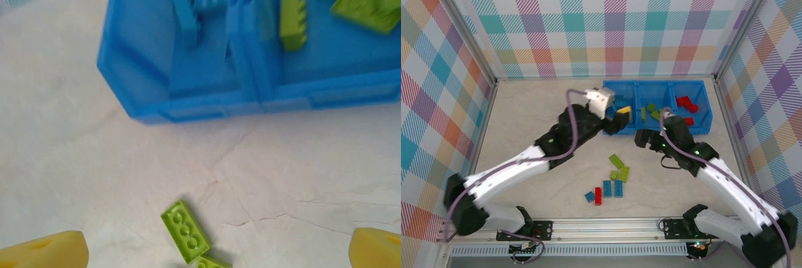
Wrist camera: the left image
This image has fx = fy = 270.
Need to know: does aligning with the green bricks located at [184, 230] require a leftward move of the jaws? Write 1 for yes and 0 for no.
1
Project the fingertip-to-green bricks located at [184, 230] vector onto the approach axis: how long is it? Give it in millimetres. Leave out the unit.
154
